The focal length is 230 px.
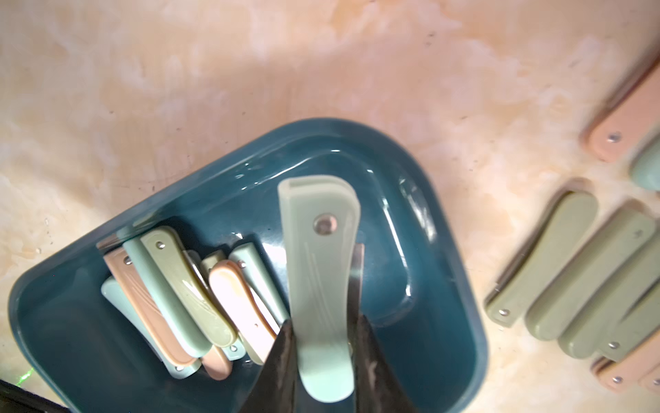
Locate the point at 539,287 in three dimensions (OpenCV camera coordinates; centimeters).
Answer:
(15.1, 5.5, 16.2)

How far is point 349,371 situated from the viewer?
0.091 meters

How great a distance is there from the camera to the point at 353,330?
8.7 centimetres

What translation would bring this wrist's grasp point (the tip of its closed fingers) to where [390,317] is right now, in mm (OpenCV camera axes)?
(51, 32, 86)

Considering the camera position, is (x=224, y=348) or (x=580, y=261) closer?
(x=580, y=261)

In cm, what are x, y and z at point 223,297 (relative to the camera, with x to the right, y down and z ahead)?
(-7.5, 6.6, 17.2)

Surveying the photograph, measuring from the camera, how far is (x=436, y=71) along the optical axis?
0.137m

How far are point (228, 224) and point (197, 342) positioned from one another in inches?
3.39

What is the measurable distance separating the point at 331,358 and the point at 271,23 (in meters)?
0.166

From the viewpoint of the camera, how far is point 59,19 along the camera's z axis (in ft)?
0.483

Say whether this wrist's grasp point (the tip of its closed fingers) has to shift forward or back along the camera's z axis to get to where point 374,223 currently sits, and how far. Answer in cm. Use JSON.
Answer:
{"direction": "forward", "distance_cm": 6.8}

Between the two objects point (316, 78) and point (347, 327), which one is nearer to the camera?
point (347, 327)

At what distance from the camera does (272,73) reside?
0.145 metres

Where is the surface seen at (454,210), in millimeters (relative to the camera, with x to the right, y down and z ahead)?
(88, 4, 157)

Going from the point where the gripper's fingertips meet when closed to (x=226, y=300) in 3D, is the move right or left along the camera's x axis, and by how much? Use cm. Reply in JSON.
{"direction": "left", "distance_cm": 7.4}

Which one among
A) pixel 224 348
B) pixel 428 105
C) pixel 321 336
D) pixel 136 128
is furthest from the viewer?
pixel 224 348

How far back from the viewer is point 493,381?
19.4 cm

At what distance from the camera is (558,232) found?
0.150m

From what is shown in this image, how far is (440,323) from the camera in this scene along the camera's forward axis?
140mm

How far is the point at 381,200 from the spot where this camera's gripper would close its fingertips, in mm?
90

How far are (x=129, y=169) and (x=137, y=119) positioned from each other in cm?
3.6

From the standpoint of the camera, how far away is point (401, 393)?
59 millimetres

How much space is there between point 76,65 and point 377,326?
27.5cm

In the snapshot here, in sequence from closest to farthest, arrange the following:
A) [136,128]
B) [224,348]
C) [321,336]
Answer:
[321,336] < [136,128] < [224,348]

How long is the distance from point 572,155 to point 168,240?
0.267 m

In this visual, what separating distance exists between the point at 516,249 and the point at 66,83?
1.075ft

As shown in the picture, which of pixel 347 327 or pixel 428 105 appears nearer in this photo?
pixel 347 327
